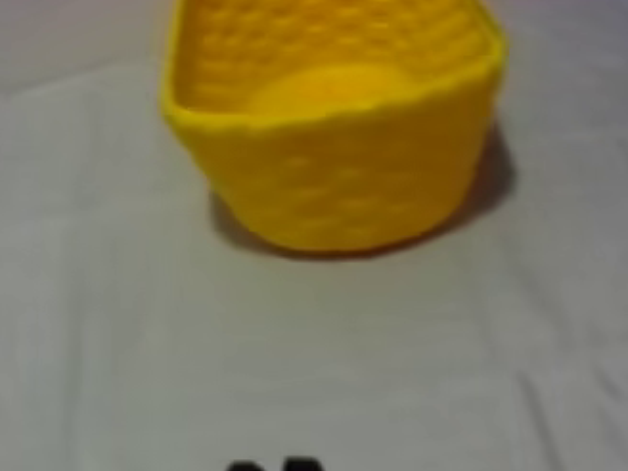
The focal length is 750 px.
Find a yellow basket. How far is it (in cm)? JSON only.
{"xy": [330, 79], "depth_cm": 51.9}
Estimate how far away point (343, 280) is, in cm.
41.0
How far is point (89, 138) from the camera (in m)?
0.54
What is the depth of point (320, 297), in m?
0.41
